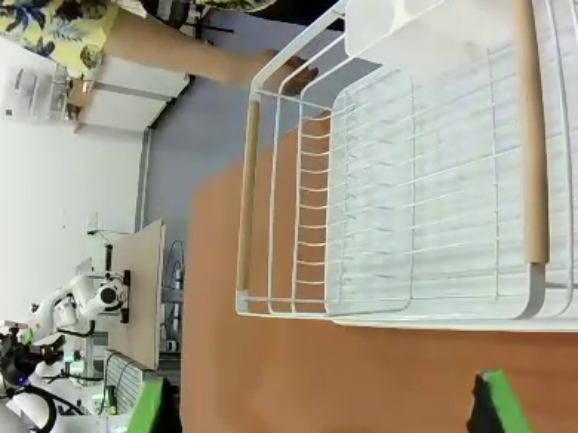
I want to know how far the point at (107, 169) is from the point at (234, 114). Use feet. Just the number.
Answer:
7.2
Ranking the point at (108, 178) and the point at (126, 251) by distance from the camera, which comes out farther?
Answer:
point at (108, 178)
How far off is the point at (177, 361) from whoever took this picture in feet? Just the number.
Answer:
6.9
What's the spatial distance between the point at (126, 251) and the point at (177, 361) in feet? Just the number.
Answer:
2.5
